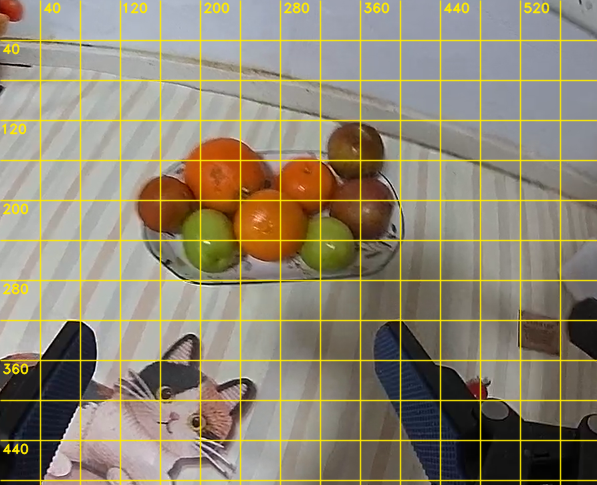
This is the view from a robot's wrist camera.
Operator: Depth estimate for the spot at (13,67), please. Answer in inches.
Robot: about 20.2 inches
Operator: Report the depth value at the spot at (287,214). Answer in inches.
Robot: about 14.2 inches
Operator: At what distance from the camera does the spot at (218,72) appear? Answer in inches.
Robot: about 19.7 inches
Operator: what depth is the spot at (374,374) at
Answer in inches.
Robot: about 15.0 inches
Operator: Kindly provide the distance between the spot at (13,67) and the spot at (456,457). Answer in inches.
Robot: about 29.3 inches
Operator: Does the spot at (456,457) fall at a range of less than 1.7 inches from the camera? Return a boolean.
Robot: false
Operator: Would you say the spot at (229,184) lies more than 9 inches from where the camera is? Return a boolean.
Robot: true
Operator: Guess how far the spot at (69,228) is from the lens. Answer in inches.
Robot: about 15.9 inches
